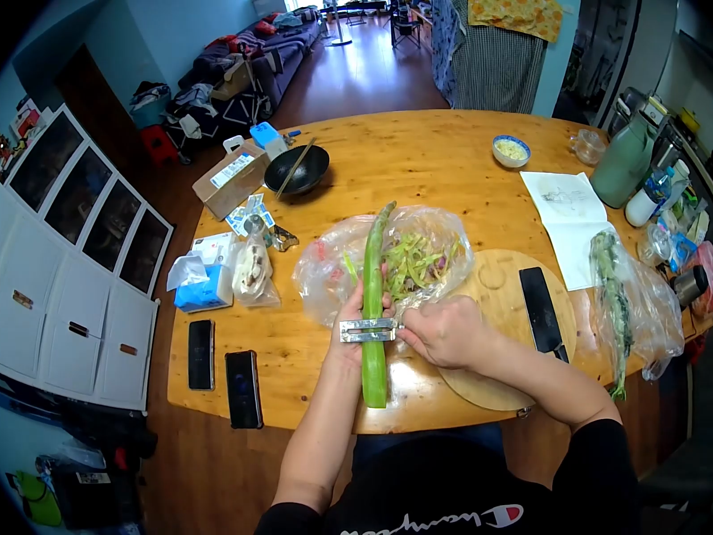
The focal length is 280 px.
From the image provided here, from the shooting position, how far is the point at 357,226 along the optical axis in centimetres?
58.7

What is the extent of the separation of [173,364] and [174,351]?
0.105 ft

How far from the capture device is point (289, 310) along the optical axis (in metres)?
0.568

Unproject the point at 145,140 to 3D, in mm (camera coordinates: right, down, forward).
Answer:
(-2048, -1231, 1843)

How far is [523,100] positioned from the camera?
159.4cm

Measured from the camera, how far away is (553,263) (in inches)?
19.96

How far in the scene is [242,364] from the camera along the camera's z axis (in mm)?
510

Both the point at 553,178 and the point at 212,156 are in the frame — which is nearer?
the point at 553,178

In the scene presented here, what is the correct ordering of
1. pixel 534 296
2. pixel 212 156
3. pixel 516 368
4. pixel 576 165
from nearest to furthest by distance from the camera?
pixel 516 368 < pixel 534 296 < pixel 576 165 < pixel 212 156

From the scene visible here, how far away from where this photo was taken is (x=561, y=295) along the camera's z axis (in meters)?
0.458

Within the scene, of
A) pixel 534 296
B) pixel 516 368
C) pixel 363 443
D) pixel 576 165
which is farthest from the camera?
pixel 576 165

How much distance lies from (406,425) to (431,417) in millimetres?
47

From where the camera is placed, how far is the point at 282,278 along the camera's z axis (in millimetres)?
600

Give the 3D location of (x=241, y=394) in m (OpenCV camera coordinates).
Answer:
(-0.238, 0.257, 0.484)

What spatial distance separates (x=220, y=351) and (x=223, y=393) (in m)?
0.096

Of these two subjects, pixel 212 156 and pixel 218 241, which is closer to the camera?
pixel 218 241

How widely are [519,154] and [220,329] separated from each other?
890 mm

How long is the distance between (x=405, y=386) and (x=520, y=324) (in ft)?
0.836

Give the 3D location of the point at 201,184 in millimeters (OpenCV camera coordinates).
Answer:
(-451, -243, 681)

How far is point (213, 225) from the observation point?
71.8 cm

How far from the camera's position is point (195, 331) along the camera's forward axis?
0.564m

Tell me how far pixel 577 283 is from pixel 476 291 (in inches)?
10.68

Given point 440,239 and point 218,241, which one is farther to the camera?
point 218,241
